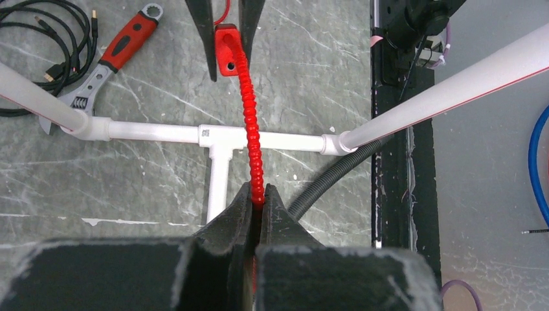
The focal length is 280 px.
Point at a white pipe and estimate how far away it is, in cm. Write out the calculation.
Pixel: (21, 92)
Opposite edges: (31, 111), (44, 90)
Size in pixels = sqrt((44 - 31)^2 + (111 - 90)^2) = 25 px
Actual size: about 2.4 cm
Depth = focal length * actual size / size in pixels = 280 * 2.4 / 25 = 26.9 cm
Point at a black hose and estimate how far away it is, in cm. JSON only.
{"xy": [355, 158], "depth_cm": 44.8}
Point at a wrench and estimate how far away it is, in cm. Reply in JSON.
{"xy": [138, 29], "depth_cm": 43.1}
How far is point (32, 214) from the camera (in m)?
0.369
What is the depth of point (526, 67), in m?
0.169
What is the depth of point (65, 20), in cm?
42.5
